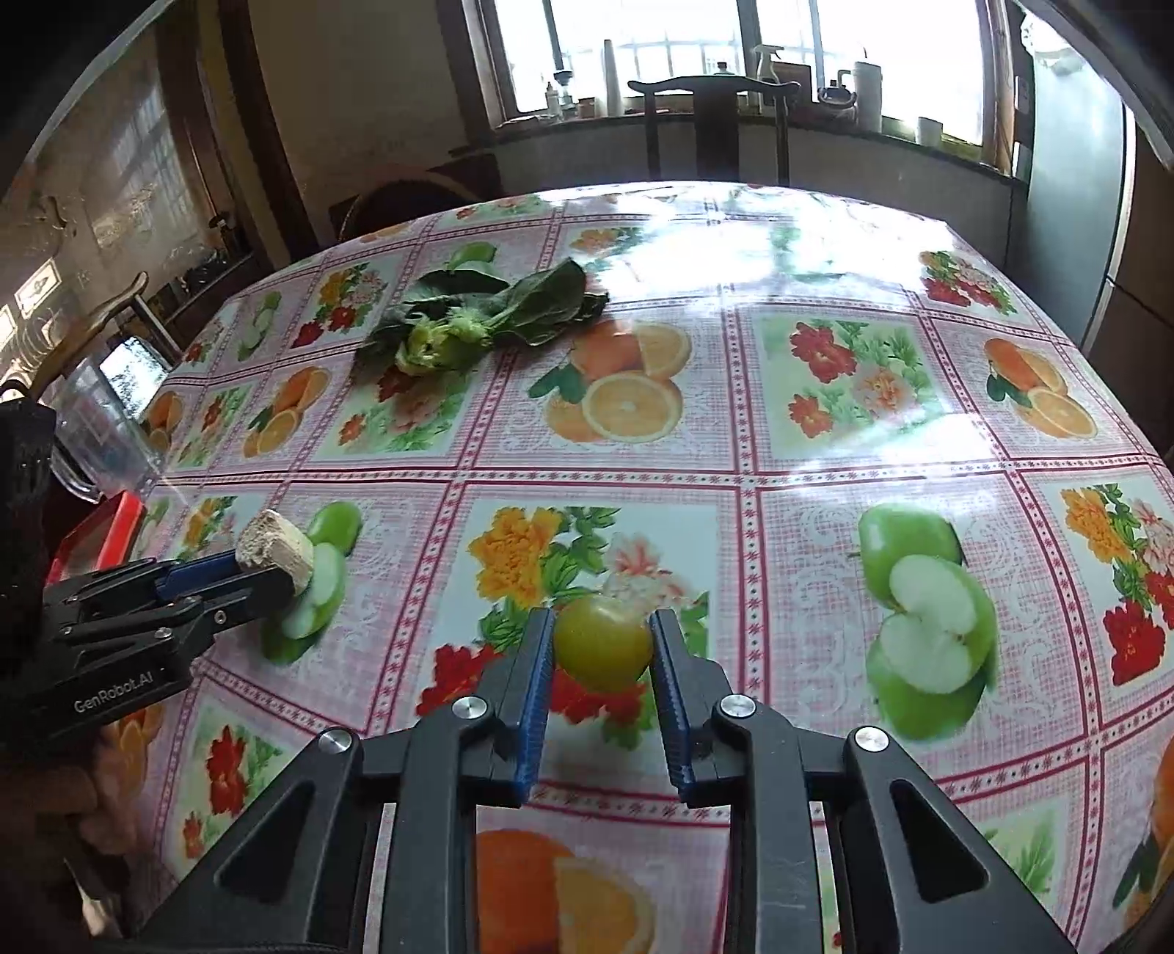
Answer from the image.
If you cut the photo vertically between the green fruit near x=894, y=531 and the small yellow-green round fruit near x=601, y=637, would the small yellow-green round fruit near x=601, y=637 be on the right-hand piece?
=> no
If the small yellow-green round fruit near x=601, y=637 tows the green fruit near x=894, y=531 behind it, which way is the pair heading in the image, left or right?
=> left
